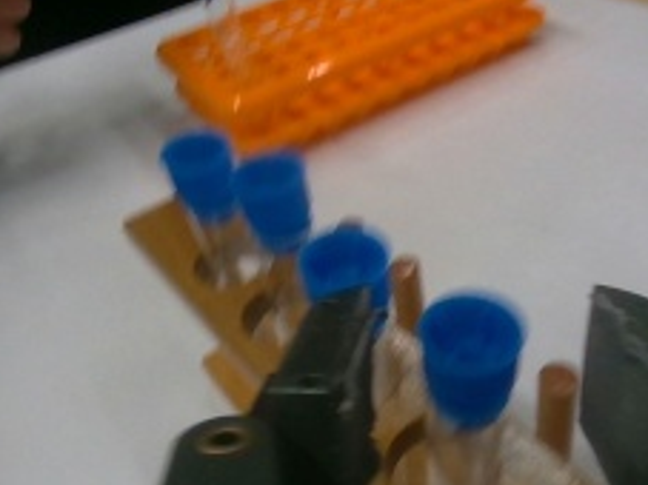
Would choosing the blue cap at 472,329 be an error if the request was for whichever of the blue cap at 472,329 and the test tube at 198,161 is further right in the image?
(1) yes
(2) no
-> (2)
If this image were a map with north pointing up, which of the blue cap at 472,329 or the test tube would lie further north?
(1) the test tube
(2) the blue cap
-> (1)
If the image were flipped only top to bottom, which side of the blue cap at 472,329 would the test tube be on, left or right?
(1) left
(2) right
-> (1)
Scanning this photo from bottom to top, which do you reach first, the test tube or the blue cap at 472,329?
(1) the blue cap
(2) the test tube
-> (1)
